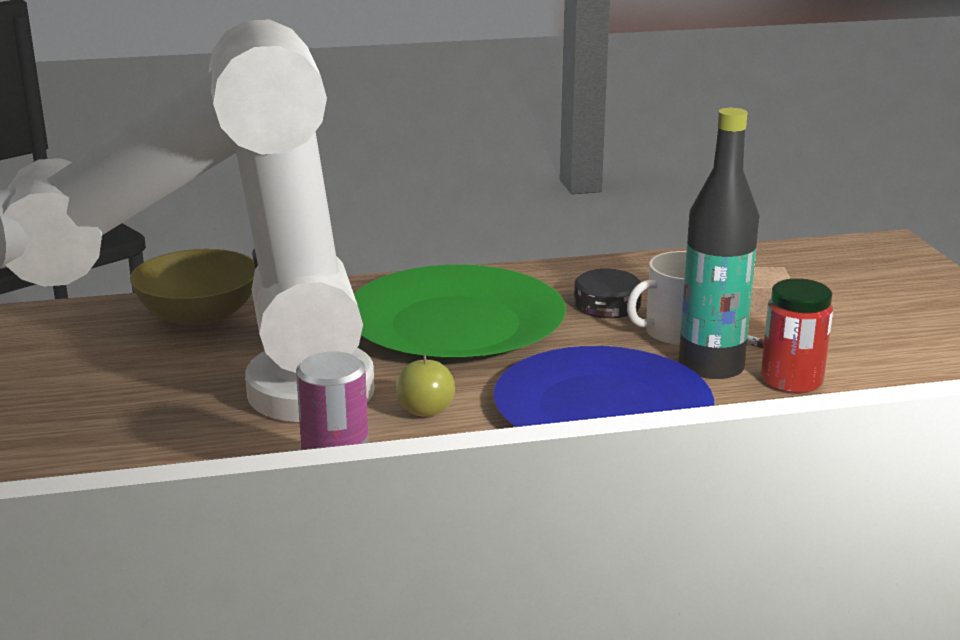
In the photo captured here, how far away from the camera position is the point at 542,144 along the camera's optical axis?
4.501 metres

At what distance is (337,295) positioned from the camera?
133.6 cm

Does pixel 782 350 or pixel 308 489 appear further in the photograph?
pixel 782 350

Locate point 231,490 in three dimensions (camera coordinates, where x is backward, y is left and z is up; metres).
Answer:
(-0.837, 0.160, -0.110)

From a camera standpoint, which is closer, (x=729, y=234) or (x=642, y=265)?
(x=729, y=234)

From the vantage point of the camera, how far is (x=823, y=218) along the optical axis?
3852 millimetres

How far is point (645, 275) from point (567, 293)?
12.3 centimetres

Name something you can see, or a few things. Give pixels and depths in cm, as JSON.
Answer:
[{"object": "bowl", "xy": [194, 282], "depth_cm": 167.2}, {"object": "jar", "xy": [797, 335], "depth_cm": 140.5}]

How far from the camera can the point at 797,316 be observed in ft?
4.587

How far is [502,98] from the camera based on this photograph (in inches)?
197.92

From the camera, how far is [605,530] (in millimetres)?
914

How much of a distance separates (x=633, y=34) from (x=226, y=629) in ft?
17.774

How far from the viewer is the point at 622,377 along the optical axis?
4.816ft

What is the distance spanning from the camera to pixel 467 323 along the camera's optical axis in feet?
5.236

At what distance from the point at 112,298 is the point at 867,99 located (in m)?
3.965

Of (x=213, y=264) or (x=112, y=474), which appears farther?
(x=213, y=264)

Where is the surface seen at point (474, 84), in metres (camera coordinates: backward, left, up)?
(-5.213, 0.022, 0.945)

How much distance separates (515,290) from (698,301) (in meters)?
0.297
